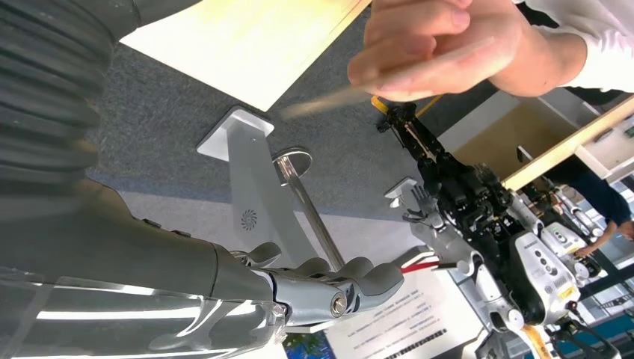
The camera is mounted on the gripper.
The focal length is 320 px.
From where this photo was taken, how far away is the spot at pixel (x=601, y=285)? Tell me briefly.
Answer:
Maybe 6.2 meters.
From where this photo was taken, how far away is the spot at pixel (x=152, y=33)? Tell me briefly.
Answer:
Maybe 0.4 meters.
From where this photo was taken, how far away is the spot at pixel (x=305, y=82)? Tell me briefly.
Answer:
Maybe 1.6 meters.
What is the distance between the spot at pixel (x=305, y=82) and the spot at pixel (x=152, y=33), measured point to point? Tell me briefly.
Answer:
It's about 1.3 meters.
